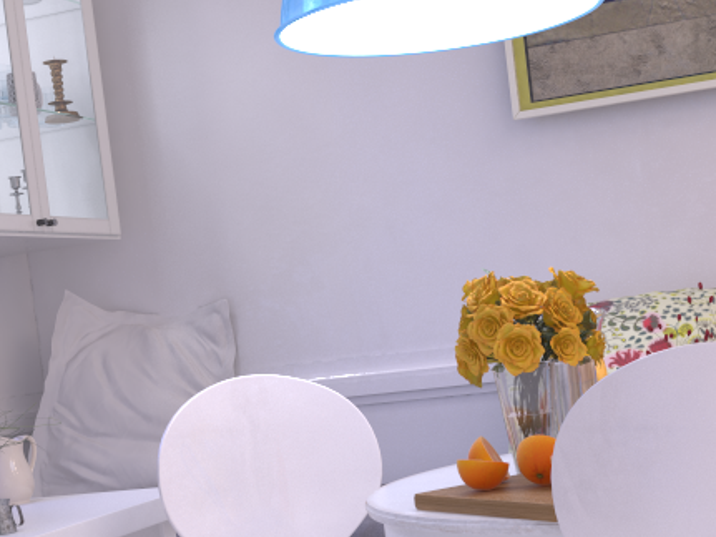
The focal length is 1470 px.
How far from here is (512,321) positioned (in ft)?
7.34

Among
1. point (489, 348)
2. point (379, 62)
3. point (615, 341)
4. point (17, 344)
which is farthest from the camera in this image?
point (17, 344)

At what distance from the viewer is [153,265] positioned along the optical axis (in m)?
4.30

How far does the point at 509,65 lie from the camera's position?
387 cm

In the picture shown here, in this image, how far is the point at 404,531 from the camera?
2.19 metres

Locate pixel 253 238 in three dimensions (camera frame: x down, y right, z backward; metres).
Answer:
(-0.08, -0.30, -4.19)

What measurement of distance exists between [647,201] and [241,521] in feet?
5.20

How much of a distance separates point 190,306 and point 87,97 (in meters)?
0.65

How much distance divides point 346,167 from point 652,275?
89 cm

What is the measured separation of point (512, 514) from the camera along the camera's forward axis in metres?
1.95

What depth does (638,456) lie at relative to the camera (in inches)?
68.9

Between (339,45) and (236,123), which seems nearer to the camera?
(339,45)

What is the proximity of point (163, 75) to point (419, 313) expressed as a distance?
102 cm

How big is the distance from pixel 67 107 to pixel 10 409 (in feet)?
2.93

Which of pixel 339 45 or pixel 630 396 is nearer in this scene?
pixel 630 396

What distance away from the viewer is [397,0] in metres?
2.81

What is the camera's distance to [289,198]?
416 centimetres

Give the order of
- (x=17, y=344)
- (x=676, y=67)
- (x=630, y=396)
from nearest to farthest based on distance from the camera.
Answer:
(x=630, y=396), (x=676, y=67), (x=17, y=344)

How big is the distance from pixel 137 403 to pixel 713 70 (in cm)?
177

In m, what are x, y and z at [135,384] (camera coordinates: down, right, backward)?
(0.33, -0.62, -4.12)

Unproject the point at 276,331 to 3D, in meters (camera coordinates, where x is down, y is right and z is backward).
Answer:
(0.18, -0.23, -4.17)

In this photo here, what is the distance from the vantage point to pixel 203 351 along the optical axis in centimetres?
421
